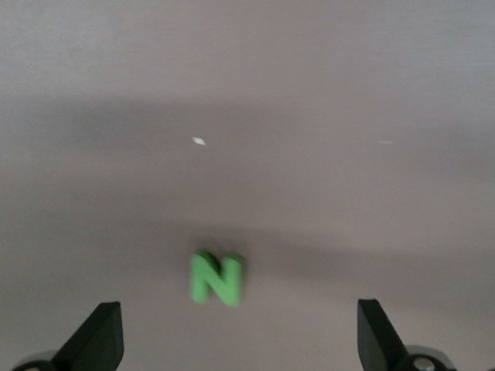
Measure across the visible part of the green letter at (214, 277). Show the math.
Actual span: about 3.3 cm
Edges: (190, 275), (241, 281)
Apparent span = sqrt((241 - 190)^2 + (281 - 275)^2) = 51 px
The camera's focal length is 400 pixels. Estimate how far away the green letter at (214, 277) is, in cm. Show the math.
Depth = focal length * actual span / apparent span = 400 * 3.3 / 51 = 25.9 cm
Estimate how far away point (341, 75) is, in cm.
22.6
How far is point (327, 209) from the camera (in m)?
0.24
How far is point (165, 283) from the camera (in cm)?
26.3
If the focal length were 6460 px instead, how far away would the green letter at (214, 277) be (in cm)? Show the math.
Depth = focal length * actual span / apparent span = 6460 * 3.3 / 51 = 418.0 cm
